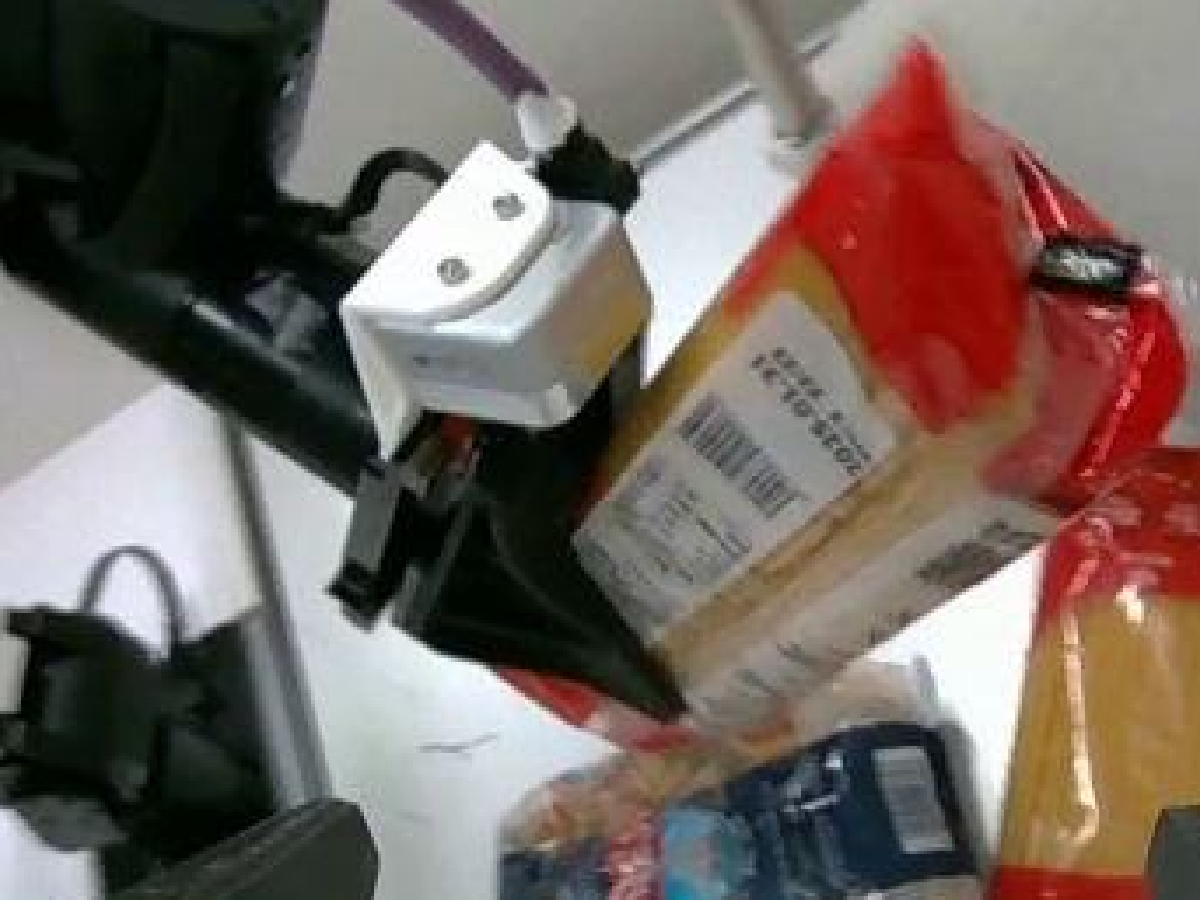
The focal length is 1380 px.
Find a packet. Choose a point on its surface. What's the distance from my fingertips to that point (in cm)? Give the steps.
Where the fingertips would meet: at (753, 835), depth ≈ 14.9 cm
Packet: at (935, 355), depth ≈ 24.4 cm
Forward = object depth − fingertip depth = 24.4 − 14.9 = 9.5 cm
Right of the fingertips ≈ 2.9 cm
Down from the fingertips ≈ -7.3 cm
Distance = √(forward² + right² + down²) = √(9.5² + 2.9² + (-7.3)²) = 12.3 cm
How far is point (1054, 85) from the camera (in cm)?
58.4
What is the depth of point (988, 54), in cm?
60.5
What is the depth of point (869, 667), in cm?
52.9
